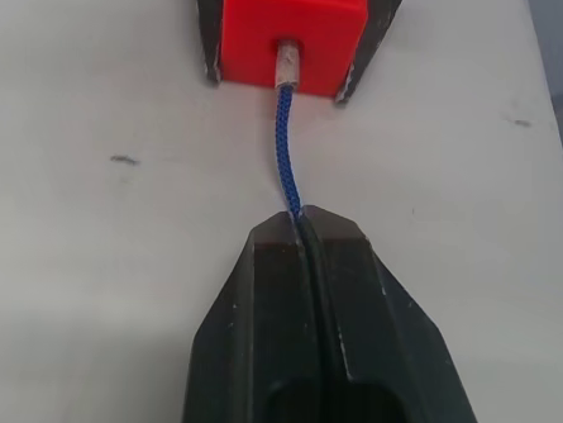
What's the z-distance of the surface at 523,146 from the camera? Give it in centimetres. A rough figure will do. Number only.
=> 13
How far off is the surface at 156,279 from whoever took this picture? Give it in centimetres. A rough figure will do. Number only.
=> 10
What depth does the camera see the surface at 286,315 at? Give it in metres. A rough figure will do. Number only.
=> 0.06
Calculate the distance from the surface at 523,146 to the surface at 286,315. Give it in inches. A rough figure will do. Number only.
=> 4
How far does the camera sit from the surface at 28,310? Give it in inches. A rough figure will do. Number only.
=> 4
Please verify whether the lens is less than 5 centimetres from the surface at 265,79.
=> no
